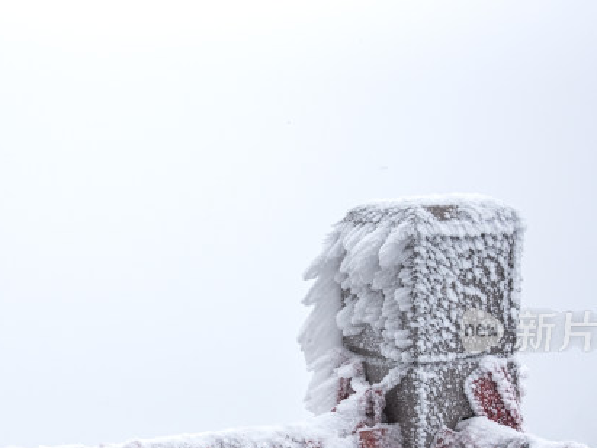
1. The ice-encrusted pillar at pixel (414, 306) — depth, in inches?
40.4
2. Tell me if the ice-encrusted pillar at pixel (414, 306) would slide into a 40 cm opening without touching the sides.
Yes
